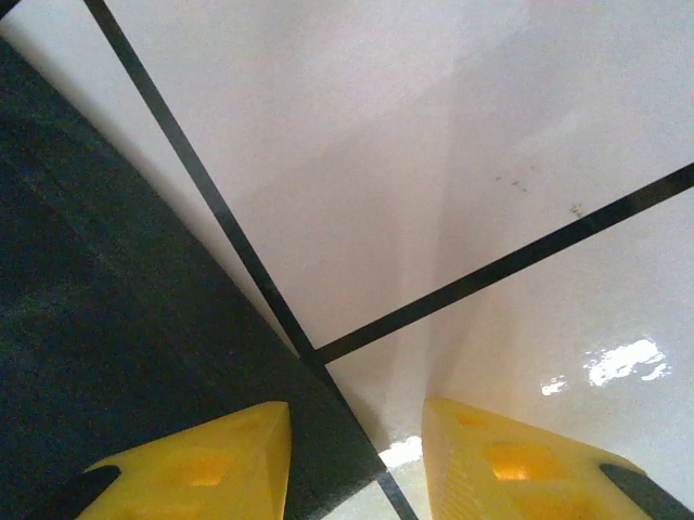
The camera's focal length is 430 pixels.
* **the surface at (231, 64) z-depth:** 8.5 centimeters
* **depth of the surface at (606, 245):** 8.1 centimeters
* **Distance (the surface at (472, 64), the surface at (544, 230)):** 3.4 centimeters
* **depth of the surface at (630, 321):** 8.3 centimeters
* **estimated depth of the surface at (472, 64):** 7.8 centimeters
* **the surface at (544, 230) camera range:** 8.2 centimeters
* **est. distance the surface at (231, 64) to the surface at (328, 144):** 2.5 centimeters
